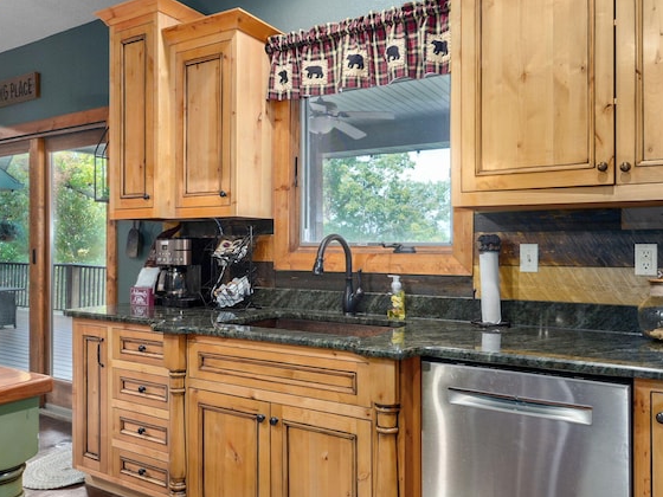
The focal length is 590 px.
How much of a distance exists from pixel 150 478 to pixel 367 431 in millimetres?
1217

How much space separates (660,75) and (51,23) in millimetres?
3711

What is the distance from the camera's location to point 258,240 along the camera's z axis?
10.3 ft

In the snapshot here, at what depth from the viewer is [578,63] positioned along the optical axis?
6.37 feet

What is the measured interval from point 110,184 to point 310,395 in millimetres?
1797

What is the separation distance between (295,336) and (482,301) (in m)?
0.77

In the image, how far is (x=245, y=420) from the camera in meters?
2.31

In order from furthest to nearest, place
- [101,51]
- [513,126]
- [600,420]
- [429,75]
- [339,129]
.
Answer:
[101,51]
[339,129]
[429,75]
[513,126]
[600,420]

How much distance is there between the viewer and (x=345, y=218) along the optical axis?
302 centimetres

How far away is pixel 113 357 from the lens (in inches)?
110

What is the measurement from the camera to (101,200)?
3709 millimetres

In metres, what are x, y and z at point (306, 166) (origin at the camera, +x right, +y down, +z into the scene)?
(-0.13, -0.43, 3.09)

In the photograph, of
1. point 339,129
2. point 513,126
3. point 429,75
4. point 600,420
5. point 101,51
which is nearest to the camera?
point 600,420

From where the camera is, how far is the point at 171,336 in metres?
2.50

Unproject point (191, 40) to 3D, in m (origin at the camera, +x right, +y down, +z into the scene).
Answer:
(-0.70, -1.04, 2.96)

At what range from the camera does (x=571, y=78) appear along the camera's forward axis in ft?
6.41

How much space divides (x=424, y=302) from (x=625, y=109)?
3.75ft

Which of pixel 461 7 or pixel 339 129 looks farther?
pixel 339 129

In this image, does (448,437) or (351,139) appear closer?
(448,437)

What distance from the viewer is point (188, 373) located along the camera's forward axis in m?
2.49

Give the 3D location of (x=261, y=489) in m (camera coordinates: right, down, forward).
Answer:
(-0.27, 0.93, 2.27)

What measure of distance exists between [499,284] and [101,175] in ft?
9.21

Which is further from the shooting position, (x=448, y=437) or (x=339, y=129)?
(x=339, y=129)
